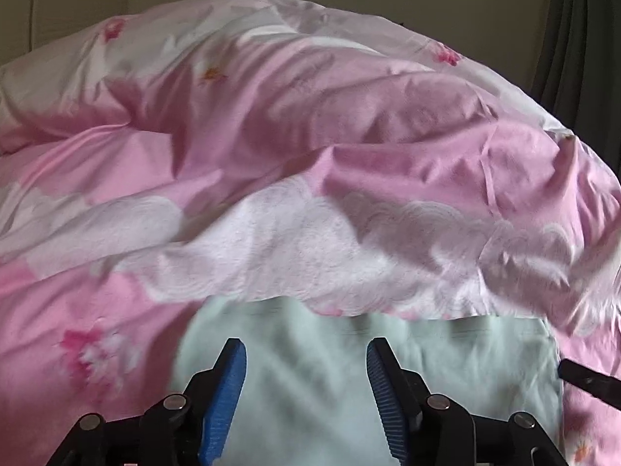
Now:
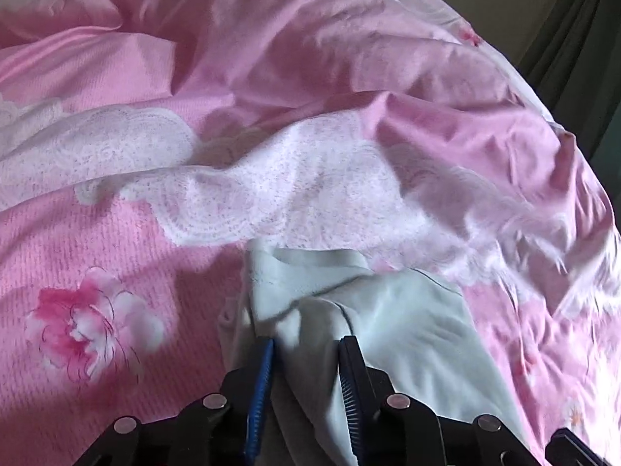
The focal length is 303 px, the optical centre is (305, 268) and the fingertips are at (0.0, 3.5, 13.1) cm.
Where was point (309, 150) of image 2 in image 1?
[262, 217]
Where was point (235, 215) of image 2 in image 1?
[201, 278]
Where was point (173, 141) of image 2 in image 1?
[164, 222]
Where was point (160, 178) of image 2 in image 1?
[142, 255]
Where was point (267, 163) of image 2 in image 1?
[221, 235]
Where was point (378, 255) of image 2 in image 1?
[331, 300]
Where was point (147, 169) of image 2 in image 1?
[144, 246]
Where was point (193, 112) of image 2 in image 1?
[183, 194]
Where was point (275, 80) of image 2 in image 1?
[250, 153]
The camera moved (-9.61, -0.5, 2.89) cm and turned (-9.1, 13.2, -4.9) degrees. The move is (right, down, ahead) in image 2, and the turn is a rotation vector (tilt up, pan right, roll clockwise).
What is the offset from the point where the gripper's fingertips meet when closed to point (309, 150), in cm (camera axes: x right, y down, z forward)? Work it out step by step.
Match in image 1: (262, 217)
Lens distortion: small
Corrected for the turn = (262, 217) rotated by (9.1, -13.2, 4.9) degrees = (191, 153)
Parallax in x = 191 - 309 = -118 px
Pixels from centre = 191 - 305 = -114 px
Depth = (focal length * move right - pixels from centre * move ahead) / parallax = (303 * (-9.61) - (-114) * 2.89) / (-118) = (-2911.83 - (-329.46)) / (-118) = -2582.37 / (-118) = 21.9 cm
Right of the camera ~ 0.2 cm
Down from the camera ~ -9.0 cm
Offset = (right, down, depth) - fingertips = (0.2, -9.0, 21.9) - (0.0, 3.5, 13.1) = (0.2, -12.5, 8.8) cm
Between the fingers? no
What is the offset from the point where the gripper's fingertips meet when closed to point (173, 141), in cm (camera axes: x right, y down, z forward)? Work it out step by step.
Match in image 1: (164, 222)
Lens distortion: significant, but it mostly cancels in the depth
Corrected for the turn = (164, 222) rotated by (9.1, -13.2, 4.9) degrees = (65, 142)
Parallax in x = 65 - 173 = -108 px
Pixels from centre = 65 - 305 = -240 px
Depth = (focal length * move right - pixels from centre * move ahead) / parallax = (303 * (-9.61) - (-240) * 2.89) / (-108) = (-2911.83 - (-693.6)) / (-108) = -2218.23 / (-108) = 20.5 cm
Right of the camera ~ -10.2 cm
Down from the camera ~ -9.9 cm
Offset = (right, down, depth) - fingertips = (-10.2, -9.9, 20.5) - (0.0, 3.5, 13.1) = (-10.2, -13.4, 7.4) cm
Between the fingers? no
